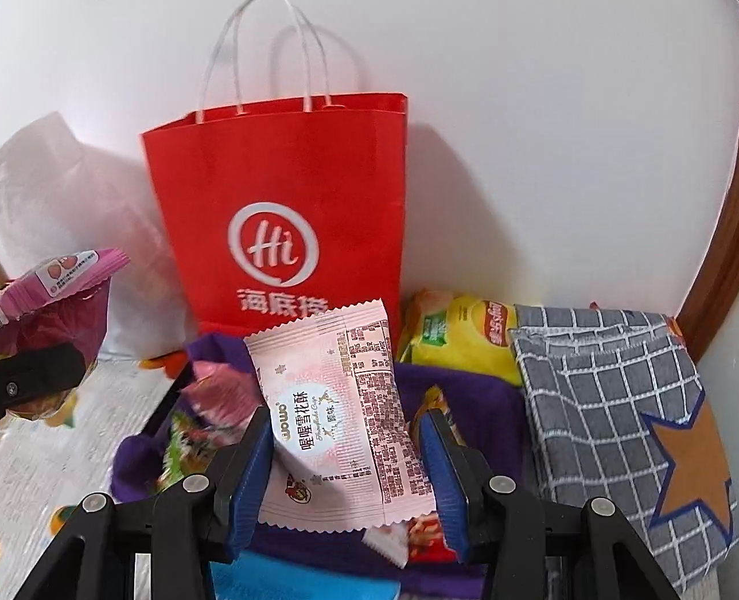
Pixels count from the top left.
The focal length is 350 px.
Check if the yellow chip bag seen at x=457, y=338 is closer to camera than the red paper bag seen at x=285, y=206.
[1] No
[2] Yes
1
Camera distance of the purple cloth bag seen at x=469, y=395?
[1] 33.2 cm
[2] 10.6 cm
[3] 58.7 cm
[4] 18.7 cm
1
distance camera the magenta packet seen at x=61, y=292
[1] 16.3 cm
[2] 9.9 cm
2
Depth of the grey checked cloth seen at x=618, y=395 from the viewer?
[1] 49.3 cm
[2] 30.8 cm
2
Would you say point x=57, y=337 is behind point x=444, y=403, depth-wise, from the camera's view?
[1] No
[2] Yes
1
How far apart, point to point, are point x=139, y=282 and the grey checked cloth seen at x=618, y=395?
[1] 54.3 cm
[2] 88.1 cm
1
